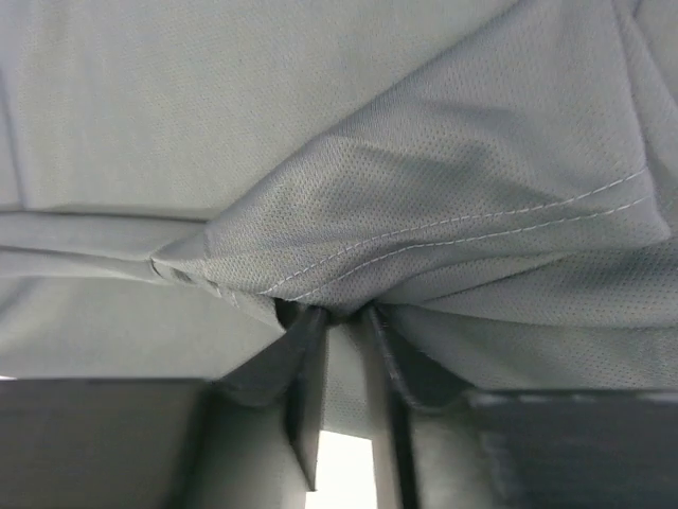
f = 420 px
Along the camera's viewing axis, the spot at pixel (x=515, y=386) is 125 millimeters out.
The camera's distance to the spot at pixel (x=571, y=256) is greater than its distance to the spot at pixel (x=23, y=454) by 87 millimeters.
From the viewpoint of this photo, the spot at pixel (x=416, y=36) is 115 millimeters away.
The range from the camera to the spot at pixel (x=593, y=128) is 103 millimeters.
